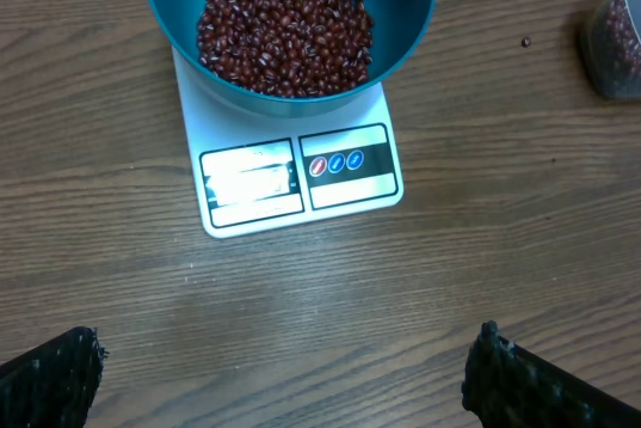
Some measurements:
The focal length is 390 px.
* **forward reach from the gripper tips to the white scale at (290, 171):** 0.200m.
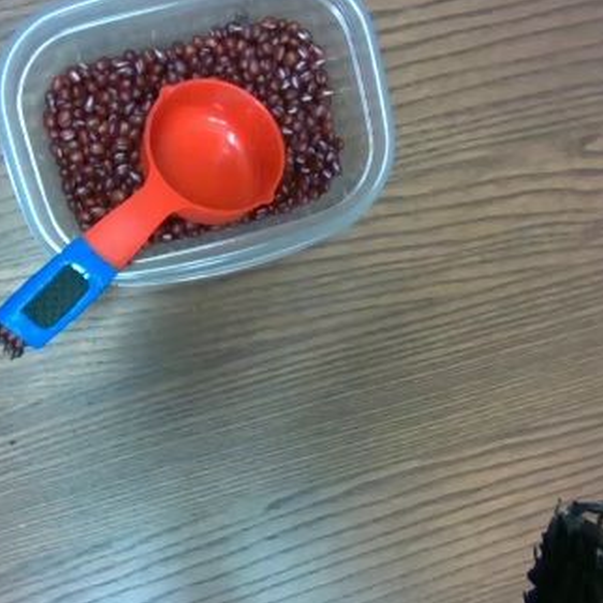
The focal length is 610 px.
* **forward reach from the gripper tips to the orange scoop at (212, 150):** 0.207m.
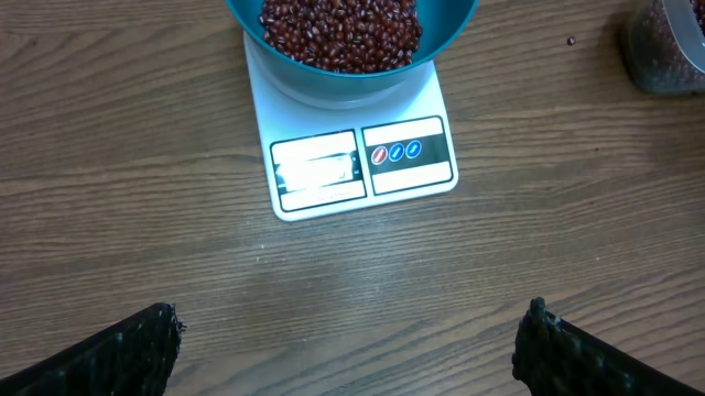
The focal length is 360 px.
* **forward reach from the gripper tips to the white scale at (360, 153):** 0.202m.
